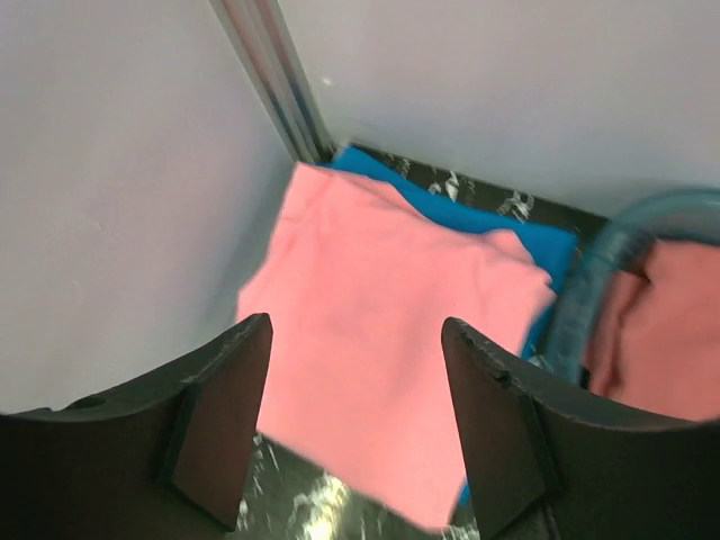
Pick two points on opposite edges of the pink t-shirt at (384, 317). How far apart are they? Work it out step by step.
Physical size ≈ 19.9 cm
Endpoints: (317, 463), (429, 222)
Size in the image = √((429 - 317)² + (463 - 222)²) = 266 px
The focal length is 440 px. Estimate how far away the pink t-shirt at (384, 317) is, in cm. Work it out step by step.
Depth = focal length × physical size / size in the image = 440 × 19.9 / 266 = 32.9 cm
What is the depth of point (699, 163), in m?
0.284
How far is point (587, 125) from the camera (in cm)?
29.2
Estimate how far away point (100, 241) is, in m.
0.259
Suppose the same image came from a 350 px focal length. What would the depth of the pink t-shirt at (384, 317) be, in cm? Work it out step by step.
Depth = focal length × physical size / size in the image = 350 × 19.9 / 266 = 26.2 cm
